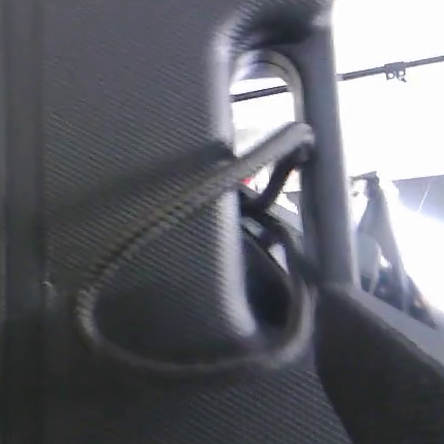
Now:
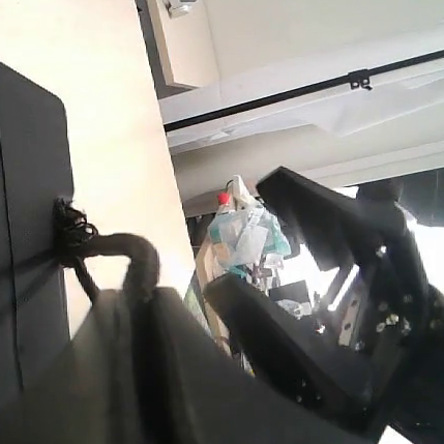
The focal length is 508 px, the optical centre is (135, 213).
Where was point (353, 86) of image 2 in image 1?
[389, 77]
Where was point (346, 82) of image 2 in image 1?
[380, 72]
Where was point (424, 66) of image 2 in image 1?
out of view
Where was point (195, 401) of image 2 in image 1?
on the gripper
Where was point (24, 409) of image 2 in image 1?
on the gripper
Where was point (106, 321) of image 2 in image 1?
on the gripper
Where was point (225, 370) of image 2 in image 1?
on the gripper
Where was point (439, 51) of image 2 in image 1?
out of view
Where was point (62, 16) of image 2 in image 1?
out of view
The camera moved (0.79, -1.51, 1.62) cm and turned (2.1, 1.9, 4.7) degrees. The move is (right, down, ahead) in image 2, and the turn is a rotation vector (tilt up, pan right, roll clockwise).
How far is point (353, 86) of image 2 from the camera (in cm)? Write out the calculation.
In image 1: (389, 77)
Lens distortion: small
Without the rotation = (389, 77) rotated by (-2.1, -1.9, -4.7) degrees = (355, 80)
Shift in y = 80 - 86 = -6 px, too small to triangulate
Depth ≈ 108.4 cm
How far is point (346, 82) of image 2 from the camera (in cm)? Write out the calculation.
In image 1: (380, 72)
Lens distortion: small
Without the rotation = (380, 72) rotated by (-2.1, -1.9, -4.7) degrees = (346, 75)
Shift in y = 75 - 82 = -7 px, too small to triangulate
Depth ≈ 108.6 cm
